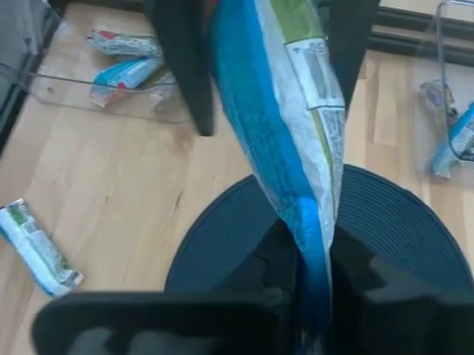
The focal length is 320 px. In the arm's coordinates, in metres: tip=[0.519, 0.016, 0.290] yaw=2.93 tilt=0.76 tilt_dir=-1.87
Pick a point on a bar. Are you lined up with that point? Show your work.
Bar: pixel (280, 128)
Going straight down, the gripper lands at: (301, 230)
Error right in the image: about -0.011 m
Error up in the image: about 0.021 m
Image right, in the arm's axes = (cos(yaw), sin(yaw)) = (cos(2.93), sin(2.93)) = (-0.978, 0.210)
Image up, in the arm's axes = (-sin(yaw), cos(yaw)) = (-0.210, -0.978)
Move = error right * image right + error up * image up = -0.011 * (-0.978, 0.210) + 0.021 * (-0.210, -0.978) = (0.006, -0.023) m
Target = tip + move = (0.519, 0.016) + (0.006, -0.023) = (0.525, -0.007) m
Length of the move = sqrt(0.006^2 + (-0.023)^2) = 0.024 m
Lined up (within 0.02 m)? 0.024 >= 0.02, so no
